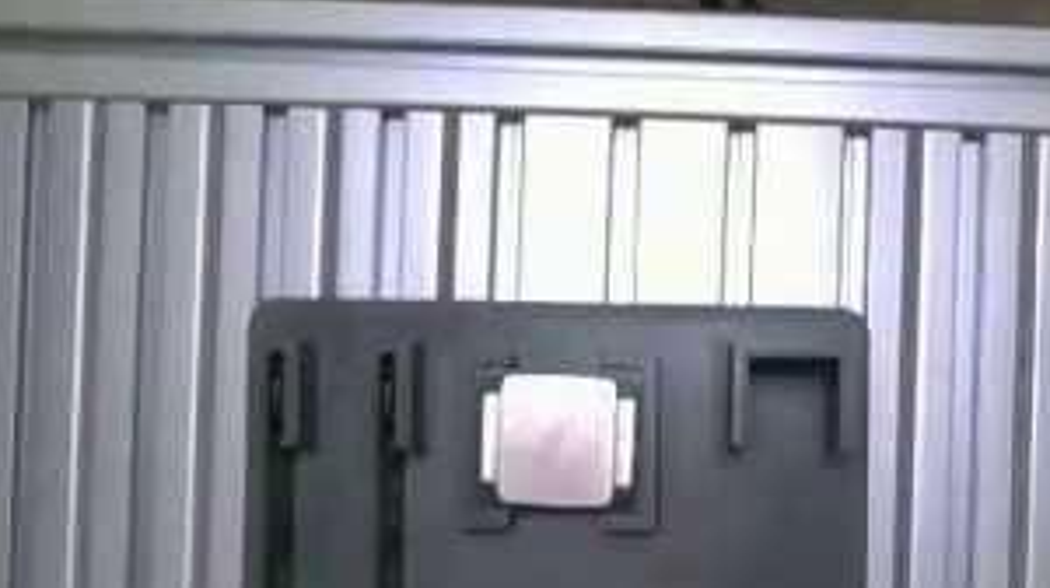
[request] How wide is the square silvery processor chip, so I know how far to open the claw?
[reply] 4.6cm
